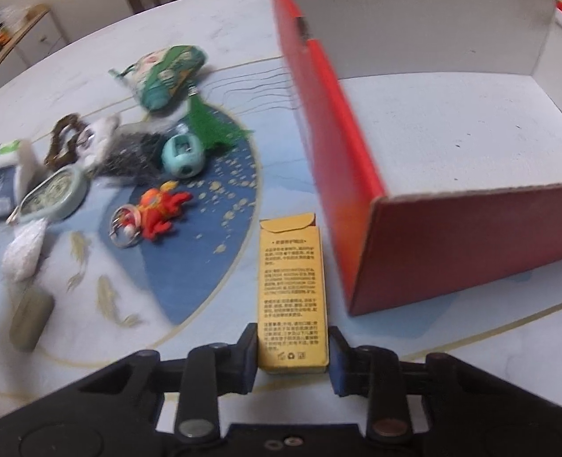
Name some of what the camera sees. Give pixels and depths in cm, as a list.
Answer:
- orange keychain [156, 210]: 19.5 cm
- open red box [457, 131]: 21.5 cm
- yellow carton [292, 295]: 12.8 cm

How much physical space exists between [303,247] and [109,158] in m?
0.17

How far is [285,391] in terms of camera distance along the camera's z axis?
146mm

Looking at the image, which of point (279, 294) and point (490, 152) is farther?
point (490, 152)

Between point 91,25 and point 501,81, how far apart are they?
1235 mm

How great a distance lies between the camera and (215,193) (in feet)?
0.70

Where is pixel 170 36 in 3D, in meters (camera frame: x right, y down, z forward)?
(-0.146, -0.256, 0.365)

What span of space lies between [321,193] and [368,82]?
0.443ft

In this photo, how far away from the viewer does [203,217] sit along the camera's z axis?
0.20 metres

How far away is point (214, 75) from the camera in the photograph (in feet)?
0.95

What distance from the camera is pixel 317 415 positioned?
5.33 inches

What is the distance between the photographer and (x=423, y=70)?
0.25 m

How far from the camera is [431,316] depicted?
0.512 ft

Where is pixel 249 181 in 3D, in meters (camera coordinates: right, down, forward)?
(-0.020, -0.031, 0.214)

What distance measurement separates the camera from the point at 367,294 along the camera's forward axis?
13.3cm

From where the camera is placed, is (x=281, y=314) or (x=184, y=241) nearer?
(x=281, y=314)

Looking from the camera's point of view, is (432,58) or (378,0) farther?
(432,58)

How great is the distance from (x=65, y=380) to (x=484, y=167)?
0.32 m
